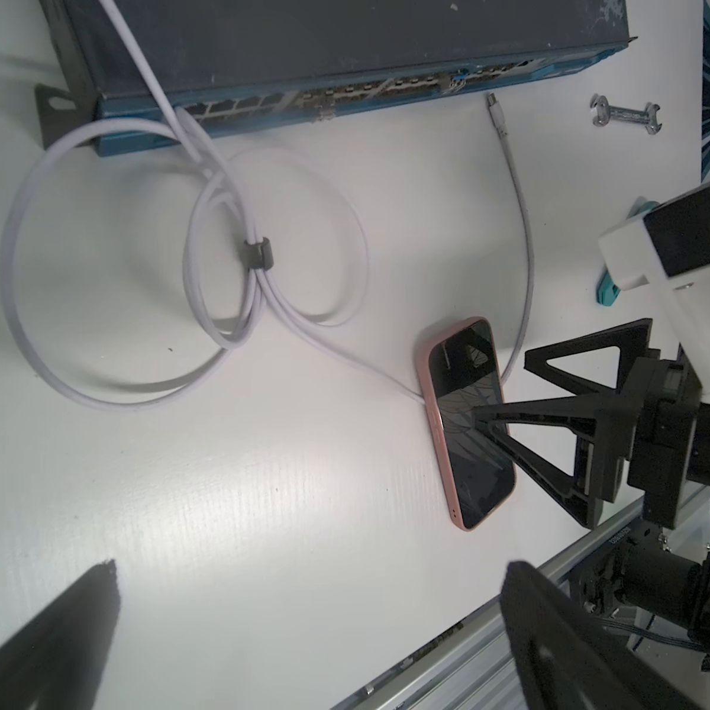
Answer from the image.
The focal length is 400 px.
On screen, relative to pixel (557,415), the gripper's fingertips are lower.
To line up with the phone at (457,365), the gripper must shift right.
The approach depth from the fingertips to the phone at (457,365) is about 20.1cm.
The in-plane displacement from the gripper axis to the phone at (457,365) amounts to 11.2cm to the right and 5.5cm down.
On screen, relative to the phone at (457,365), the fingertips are lower.
